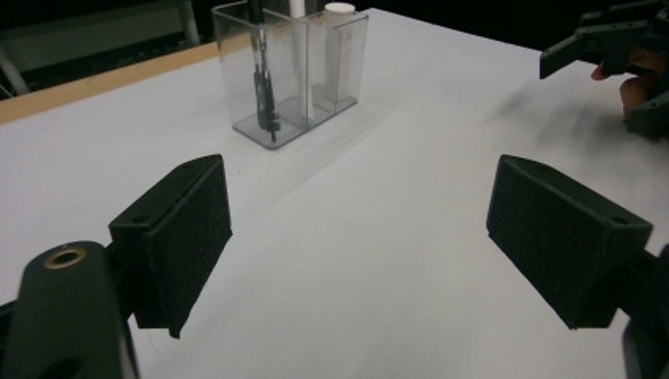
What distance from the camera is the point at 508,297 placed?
0.651 feet

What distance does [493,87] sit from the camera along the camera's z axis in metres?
0.411

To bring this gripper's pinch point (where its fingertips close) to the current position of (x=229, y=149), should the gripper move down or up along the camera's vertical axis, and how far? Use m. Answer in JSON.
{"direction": "up", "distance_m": 0.037}

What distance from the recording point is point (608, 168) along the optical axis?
0.975 ft

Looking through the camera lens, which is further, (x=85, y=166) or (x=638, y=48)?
(x=638, y=48)

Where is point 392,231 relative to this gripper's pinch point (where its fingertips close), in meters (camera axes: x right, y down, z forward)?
(0.030, 0.026, 0.123)

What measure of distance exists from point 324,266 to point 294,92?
0.477ft

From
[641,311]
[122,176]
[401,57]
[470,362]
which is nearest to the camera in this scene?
[641,311]

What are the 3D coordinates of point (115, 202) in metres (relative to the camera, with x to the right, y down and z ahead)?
(-0.159, 0.009, 0.247)

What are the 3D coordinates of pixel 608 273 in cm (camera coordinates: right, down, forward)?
(5.8, 1.8, 7.2)

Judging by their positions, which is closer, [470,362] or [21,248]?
[470,362]

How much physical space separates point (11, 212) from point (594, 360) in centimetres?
36.9

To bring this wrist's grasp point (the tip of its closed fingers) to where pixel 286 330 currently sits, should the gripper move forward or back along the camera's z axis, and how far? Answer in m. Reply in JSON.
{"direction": "forward", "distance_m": 0.069}

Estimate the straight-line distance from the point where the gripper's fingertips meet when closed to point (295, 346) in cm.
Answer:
10.4

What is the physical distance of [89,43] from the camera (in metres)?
1.433

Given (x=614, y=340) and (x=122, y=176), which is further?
(x=122, y=176)

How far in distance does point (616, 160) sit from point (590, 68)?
0.752 feet

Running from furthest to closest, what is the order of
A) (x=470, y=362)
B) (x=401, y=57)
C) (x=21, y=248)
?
(x=401, y=57) > (x=21, y=248) > (x=470, y=362)

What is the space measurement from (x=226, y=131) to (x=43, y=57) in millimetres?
1545

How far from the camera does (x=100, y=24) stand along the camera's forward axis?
4.691 ft

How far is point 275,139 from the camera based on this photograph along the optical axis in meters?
0.293

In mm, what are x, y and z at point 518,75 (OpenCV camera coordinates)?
(238, -149, 441)

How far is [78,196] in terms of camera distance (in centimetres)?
25.0

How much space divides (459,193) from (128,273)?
9.56 inches

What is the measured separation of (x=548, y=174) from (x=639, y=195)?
26.3 cm

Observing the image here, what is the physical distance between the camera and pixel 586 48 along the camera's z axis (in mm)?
310

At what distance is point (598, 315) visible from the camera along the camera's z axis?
0.247 ft
